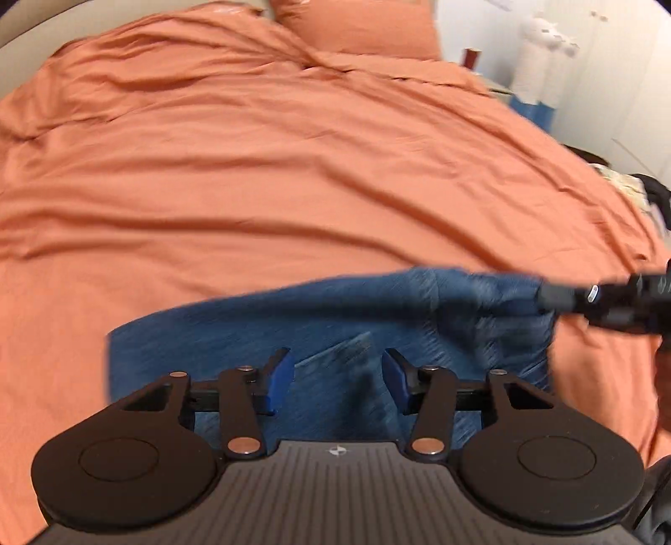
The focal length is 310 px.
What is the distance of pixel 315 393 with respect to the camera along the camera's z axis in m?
0.20

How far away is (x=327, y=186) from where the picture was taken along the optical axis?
0.39m

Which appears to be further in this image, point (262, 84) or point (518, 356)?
point (262, 84)

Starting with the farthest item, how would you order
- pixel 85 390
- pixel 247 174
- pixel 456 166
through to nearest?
pixel 456 166, pixel 247 174, pixel 85 390

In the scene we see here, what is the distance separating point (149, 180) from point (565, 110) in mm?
2449

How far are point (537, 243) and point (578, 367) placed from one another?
18.6 centimetres

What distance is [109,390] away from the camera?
0.615 feet

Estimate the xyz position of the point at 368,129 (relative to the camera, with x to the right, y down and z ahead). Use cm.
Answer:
(5.7, -25.4, 49.0)

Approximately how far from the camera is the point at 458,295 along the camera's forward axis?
0.20m

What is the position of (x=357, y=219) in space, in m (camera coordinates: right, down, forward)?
(0.025, -0.068, 0.350)

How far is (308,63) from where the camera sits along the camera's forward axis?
67.1 centimetres

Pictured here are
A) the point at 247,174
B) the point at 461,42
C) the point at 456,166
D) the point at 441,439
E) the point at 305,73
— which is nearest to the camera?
the point at 441,439

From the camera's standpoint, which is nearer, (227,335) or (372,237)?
(227,335)

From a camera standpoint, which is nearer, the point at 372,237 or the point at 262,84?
the point at 372,237

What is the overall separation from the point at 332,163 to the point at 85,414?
1.317 feet

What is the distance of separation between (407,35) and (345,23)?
245mm

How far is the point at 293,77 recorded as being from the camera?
60.8 centimetres

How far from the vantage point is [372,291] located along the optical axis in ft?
0.72

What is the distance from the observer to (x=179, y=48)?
531 millimetres

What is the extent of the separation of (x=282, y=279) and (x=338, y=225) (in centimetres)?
8.9

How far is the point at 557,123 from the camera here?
1.62 meters

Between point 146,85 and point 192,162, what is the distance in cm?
37.2

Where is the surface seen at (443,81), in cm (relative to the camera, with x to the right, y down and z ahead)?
(33.8, -61.9, 79.7)
